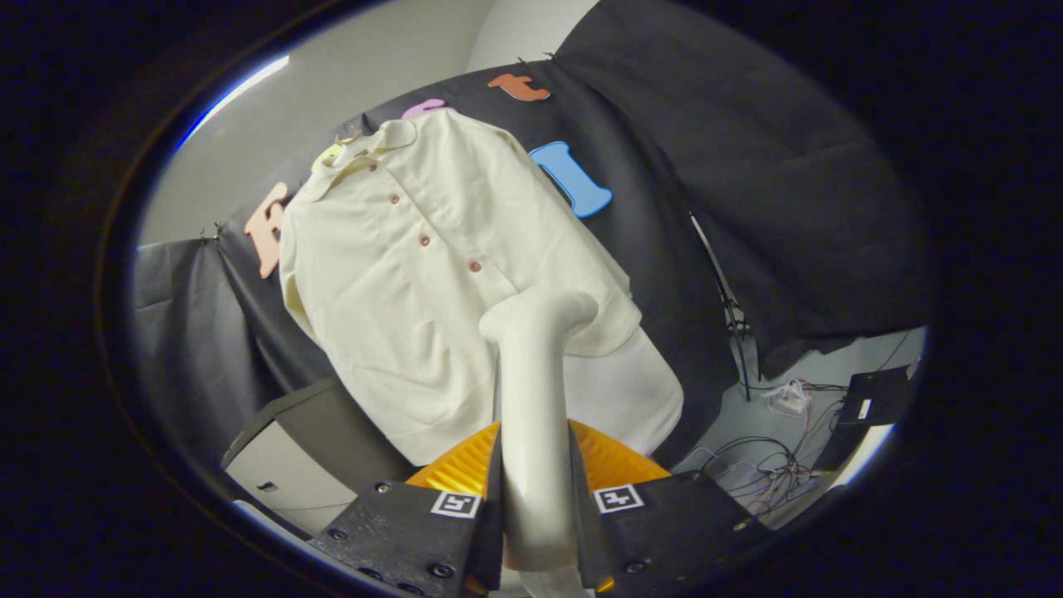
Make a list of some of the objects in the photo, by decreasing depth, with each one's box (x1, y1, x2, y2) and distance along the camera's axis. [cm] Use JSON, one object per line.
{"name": "blue letter", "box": [529, 141, 612, 218], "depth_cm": 69.6}
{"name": "cream button shirt", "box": [279, 110, 641, 465], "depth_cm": 32.2}

